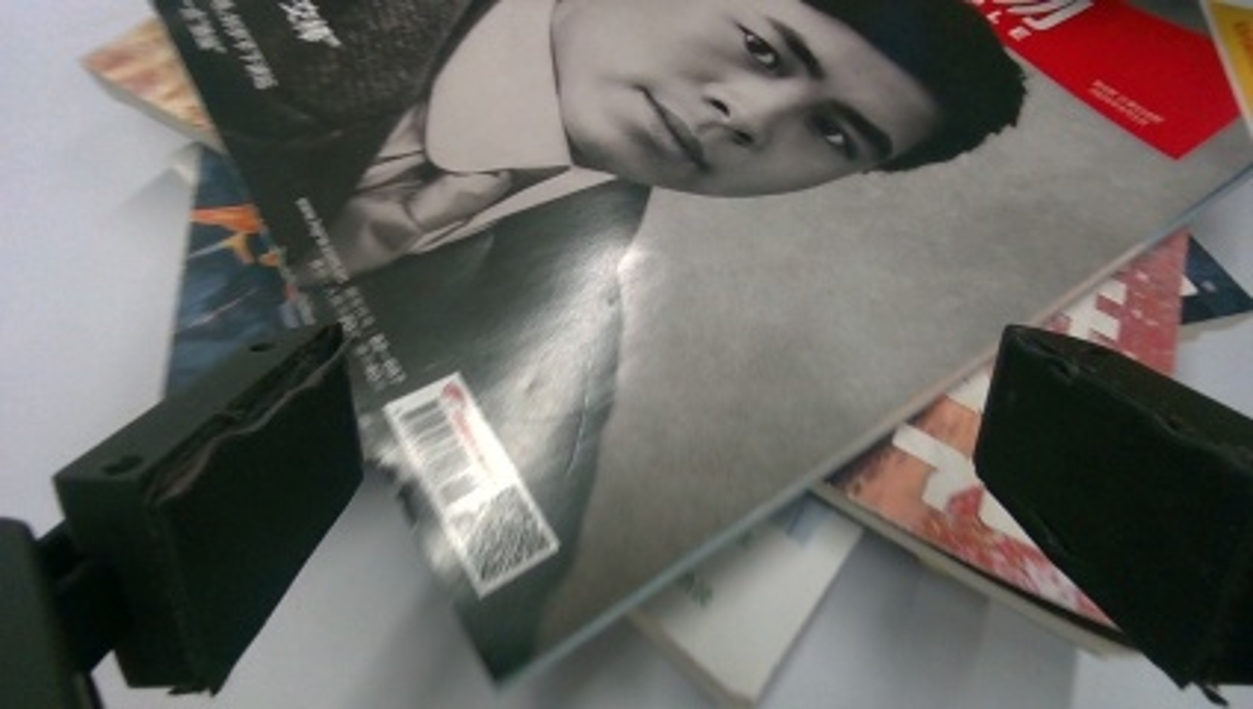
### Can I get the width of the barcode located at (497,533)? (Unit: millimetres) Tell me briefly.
15 mm or so.

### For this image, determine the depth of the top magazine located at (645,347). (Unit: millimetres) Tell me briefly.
I'd estimate 127 mm.

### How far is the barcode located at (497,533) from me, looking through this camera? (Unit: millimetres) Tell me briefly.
106 mm or so.

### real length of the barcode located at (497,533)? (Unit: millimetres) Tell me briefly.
My estimate is 37 mm.

